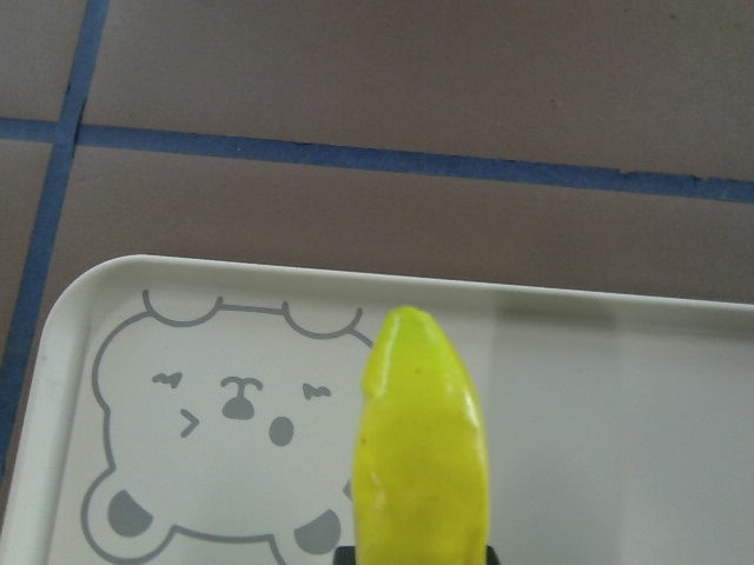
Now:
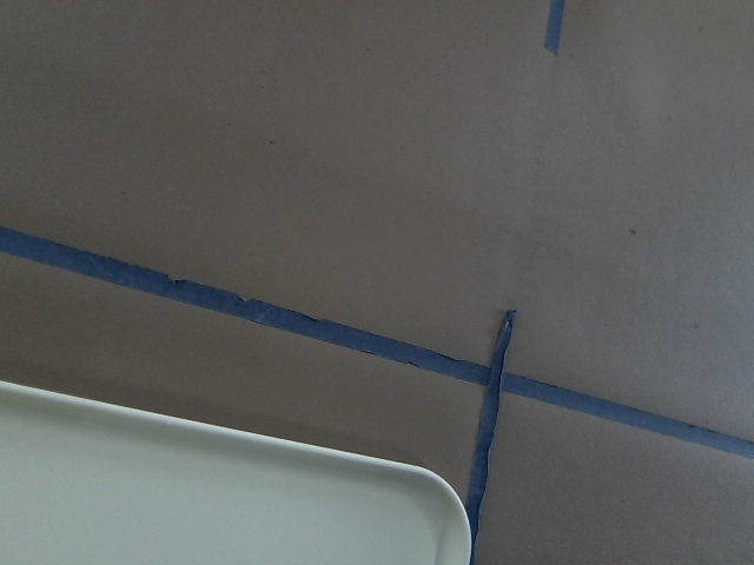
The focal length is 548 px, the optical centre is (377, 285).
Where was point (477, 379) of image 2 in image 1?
out of view
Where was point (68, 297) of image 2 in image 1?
[537, 208]
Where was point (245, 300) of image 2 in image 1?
[703, 180]
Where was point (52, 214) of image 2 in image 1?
[499, 135]
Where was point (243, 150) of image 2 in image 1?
[650, 32]
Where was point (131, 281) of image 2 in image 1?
[588, 183]
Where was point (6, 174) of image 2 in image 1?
[450, 109]
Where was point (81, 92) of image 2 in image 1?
[488, 19]
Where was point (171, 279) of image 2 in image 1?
[624, 173]
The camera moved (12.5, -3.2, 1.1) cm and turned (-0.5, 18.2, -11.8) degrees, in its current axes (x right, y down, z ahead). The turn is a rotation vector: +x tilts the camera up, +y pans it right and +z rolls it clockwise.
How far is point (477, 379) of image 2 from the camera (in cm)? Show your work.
Same point in image 1: out of view, so can't triangulate
Estimated depth: about 28.2 cm
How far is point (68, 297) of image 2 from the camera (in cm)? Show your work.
Same point in image 1: (537, 208)
Lens distortion: small
Without the rotation = (537, 208) rotated by (0.5, -18.2, 11.8) degrees = (372, 222)
Disparity in x = 372 - 68 = 304 px
Pixels from centre = 372 - 377 = -5 px
Depth = (focal length * move right - pixels from centre * move ahead) / disparity = (548 * 12.5 - (-5) * 1.1) / 304 = (6850 - (-5.5)) / 304 = 6855.5 / 304 = 22.6 cm
